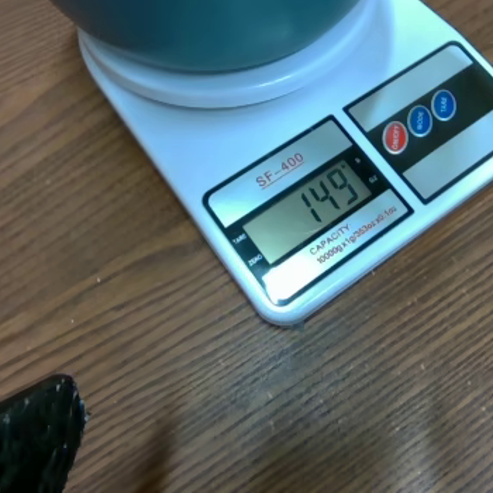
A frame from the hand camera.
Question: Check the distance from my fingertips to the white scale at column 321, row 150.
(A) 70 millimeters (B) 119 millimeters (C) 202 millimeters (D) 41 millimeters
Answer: (B)

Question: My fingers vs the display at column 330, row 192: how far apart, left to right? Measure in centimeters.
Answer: Right 1.0 centimeters.

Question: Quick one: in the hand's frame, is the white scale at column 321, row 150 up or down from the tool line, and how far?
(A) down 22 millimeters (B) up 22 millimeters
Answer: (B)

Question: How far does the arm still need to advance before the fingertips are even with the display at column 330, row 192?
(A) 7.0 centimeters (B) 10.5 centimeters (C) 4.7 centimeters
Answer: (B)

